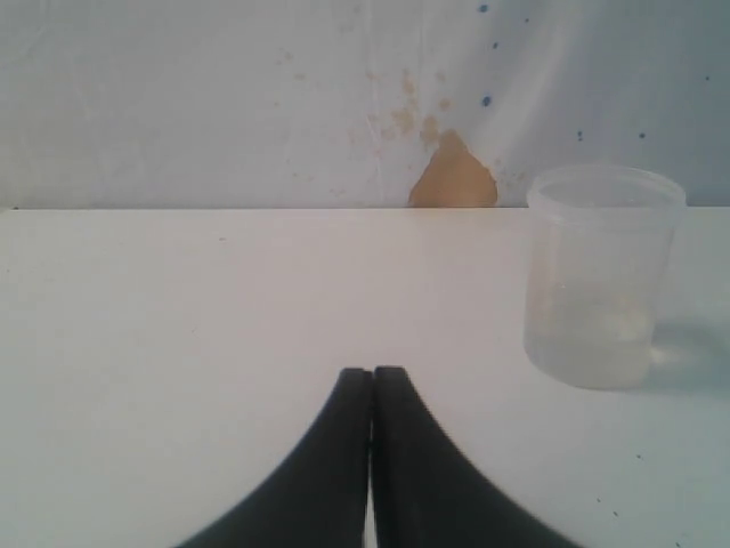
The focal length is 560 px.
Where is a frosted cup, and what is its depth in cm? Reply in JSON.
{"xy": [598, 280], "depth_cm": 36.7}
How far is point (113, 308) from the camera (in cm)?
52.2
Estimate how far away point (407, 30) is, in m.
0.617
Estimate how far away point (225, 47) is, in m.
0.638
